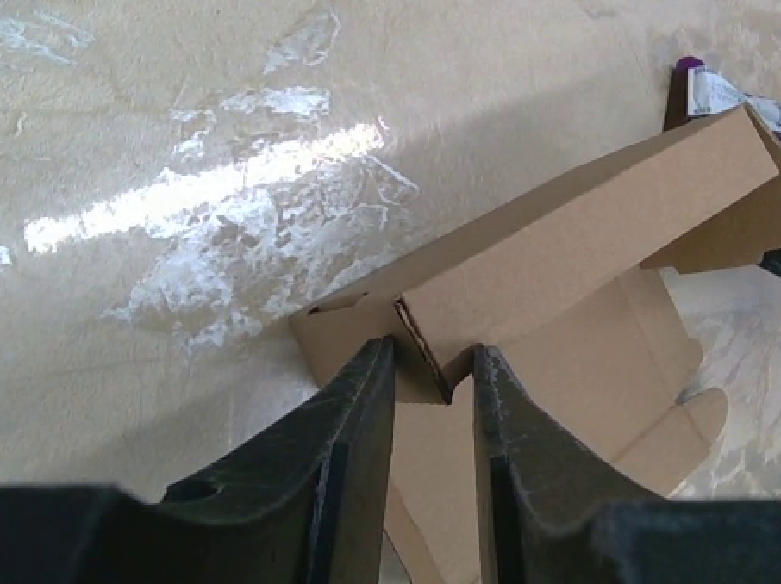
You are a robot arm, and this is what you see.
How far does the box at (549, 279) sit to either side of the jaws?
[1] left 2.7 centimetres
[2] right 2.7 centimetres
2
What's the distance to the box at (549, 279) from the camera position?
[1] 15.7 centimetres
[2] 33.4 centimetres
1
